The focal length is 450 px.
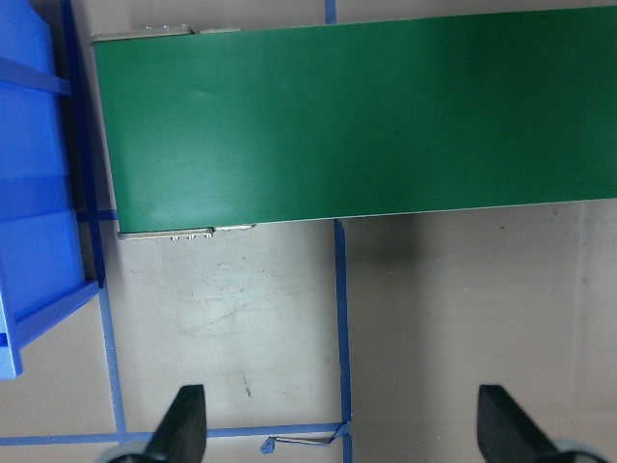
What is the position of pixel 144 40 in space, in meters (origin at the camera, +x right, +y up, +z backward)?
(-0.128, 0.147, -0.342)

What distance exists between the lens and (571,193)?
36.2cm

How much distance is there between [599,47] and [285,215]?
278mm

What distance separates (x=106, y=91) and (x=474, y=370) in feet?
1.42

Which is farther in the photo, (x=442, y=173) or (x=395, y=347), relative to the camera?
(x=395, y=347)

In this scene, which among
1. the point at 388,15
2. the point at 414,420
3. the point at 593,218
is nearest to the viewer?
the point at 388,15

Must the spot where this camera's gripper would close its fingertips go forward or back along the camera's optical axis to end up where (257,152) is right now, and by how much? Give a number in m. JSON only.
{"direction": "forward", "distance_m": 0.198}

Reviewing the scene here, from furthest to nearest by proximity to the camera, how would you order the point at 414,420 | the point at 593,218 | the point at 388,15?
1. the point at 414,420
2. the point at 593,218
3. the point at 388,15

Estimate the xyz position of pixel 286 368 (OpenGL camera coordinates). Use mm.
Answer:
(-25, -141, -463)

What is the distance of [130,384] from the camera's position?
0.47 m

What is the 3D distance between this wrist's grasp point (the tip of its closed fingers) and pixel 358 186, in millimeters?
224

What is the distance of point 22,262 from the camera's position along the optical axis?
1.133 ft

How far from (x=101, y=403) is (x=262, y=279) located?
218mm

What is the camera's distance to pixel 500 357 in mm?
463

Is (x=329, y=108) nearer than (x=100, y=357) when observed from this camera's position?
Yes

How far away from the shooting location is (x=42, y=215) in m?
0.38

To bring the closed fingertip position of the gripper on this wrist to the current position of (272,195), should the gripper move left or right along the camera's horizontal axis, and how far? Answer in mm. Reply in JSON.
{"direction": "left", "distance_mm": 44}

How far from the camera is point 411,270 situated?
447 millimetres

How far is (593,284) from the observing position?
451mm

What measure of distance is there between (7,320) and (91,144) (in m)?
0.18

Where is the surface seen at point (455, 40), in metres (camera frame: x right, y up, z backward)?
(0.112, 0.149, -0.345)

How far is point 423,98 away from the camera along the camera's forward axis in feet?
1.16

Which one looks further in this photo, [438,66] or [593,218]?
[593,218]

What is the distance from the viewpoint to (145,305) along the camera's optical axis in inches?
17.77

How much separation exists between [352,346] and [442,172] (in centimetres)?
20.3

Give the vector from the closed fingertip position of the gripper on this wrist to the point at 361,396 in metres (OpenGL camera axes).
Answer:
(0.040, -0.114, -0.309)

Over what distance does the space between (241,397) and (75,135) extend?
308 millimetres
